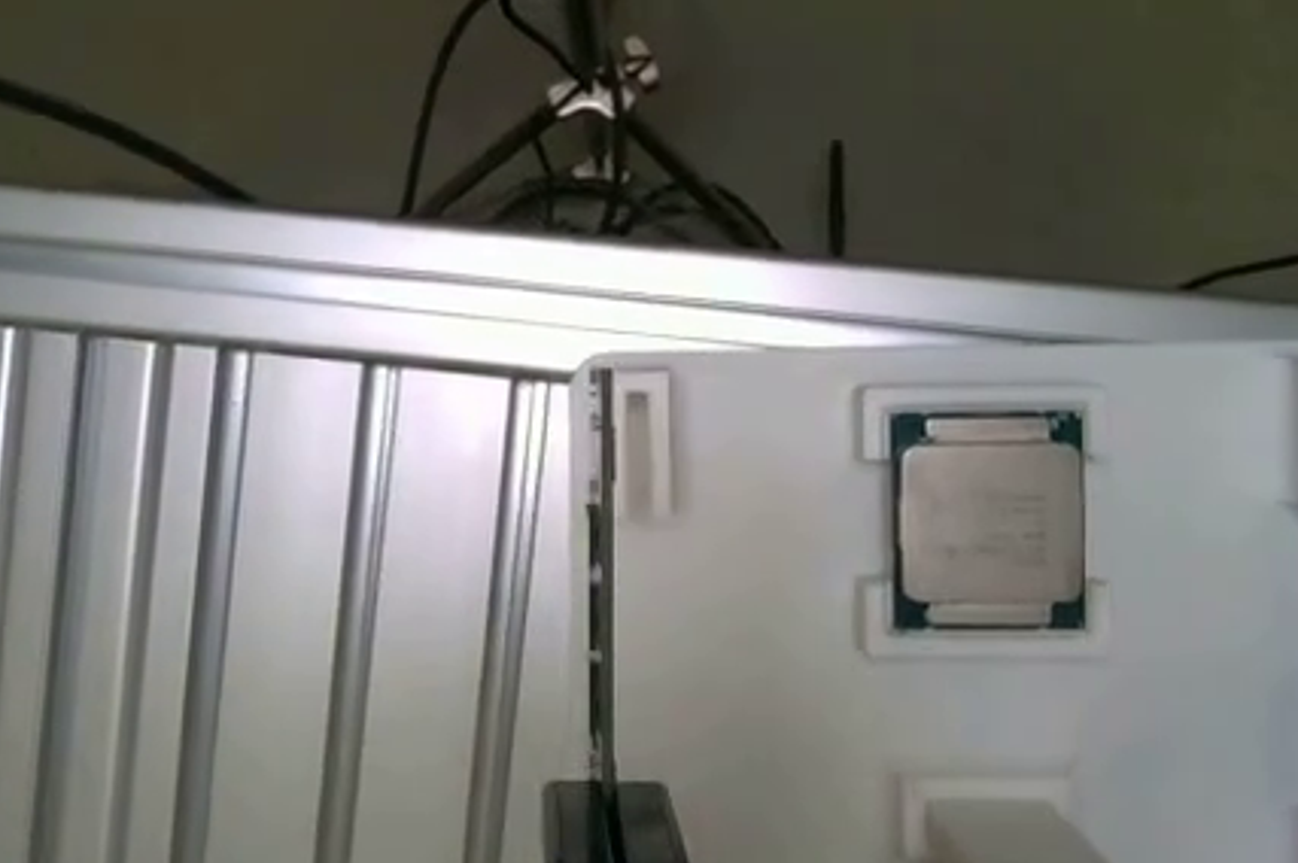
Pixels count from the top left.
Width-wise, the square chip comes in at four centimetres.
